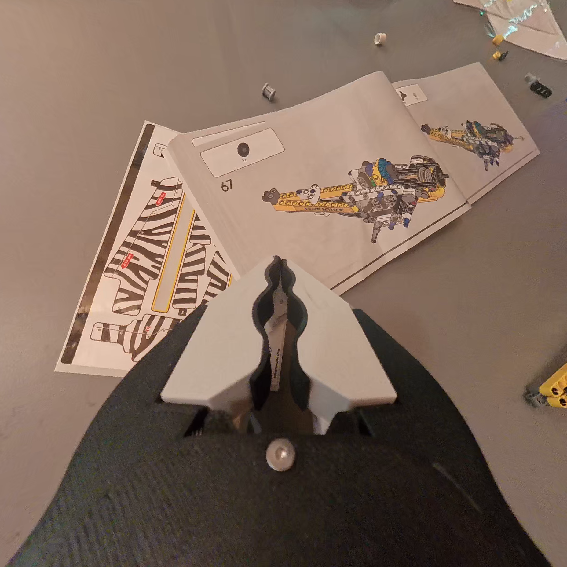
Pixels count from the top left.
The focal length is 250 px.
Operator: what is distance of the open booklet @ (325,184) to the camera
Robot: 17.5 centimetres
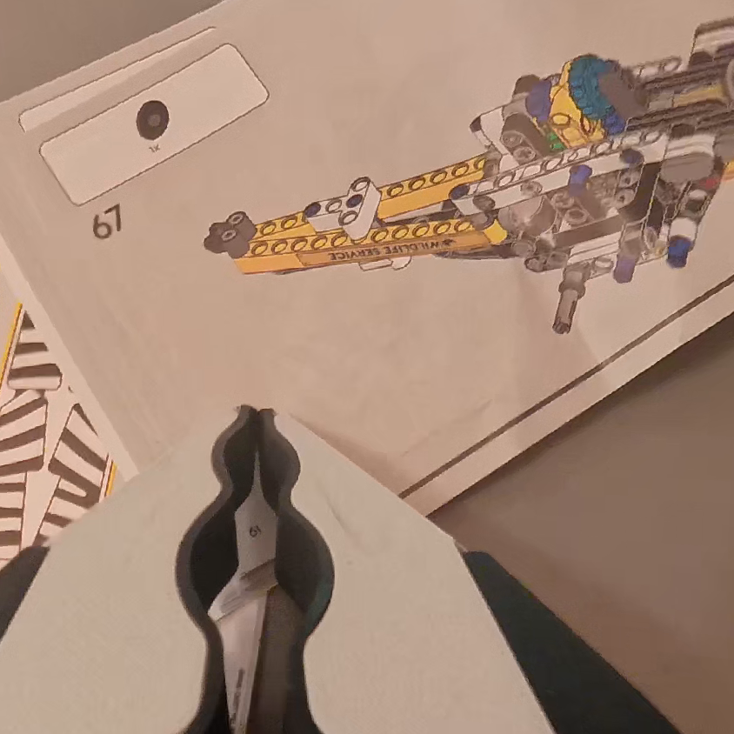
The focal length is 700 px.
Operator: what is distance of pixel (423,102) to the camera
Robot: 18.5 centimetres
